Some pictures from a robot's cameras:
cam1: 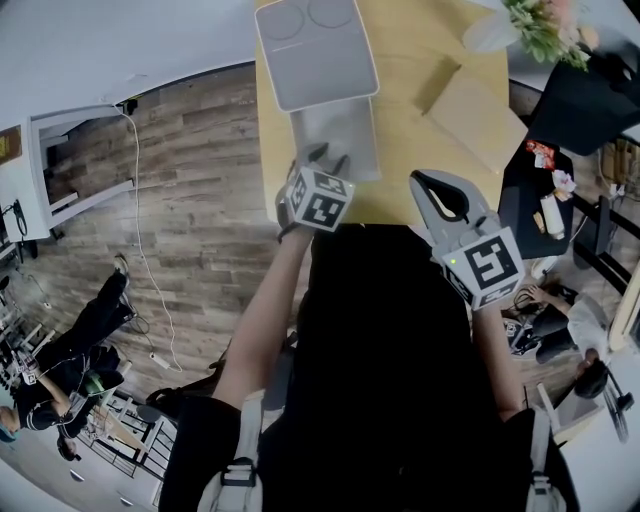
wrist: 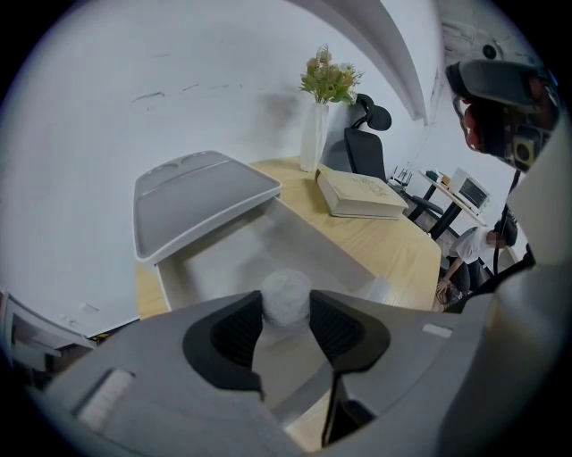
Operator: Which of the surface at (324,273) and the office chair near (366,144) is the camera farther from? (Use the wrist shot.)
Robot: The office chair near (366,144)
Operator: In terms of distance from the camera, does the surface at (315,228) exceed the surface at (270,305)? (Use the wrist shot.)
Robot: Yes
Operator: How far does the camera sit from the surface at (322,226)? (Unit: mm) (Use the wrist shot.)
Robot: 276mm
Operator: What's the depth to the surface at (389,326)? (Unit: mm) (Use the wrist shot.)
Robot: 40mm
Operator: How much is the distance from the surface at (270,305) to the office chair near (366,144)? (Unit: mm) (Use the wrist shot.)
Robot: 891mm
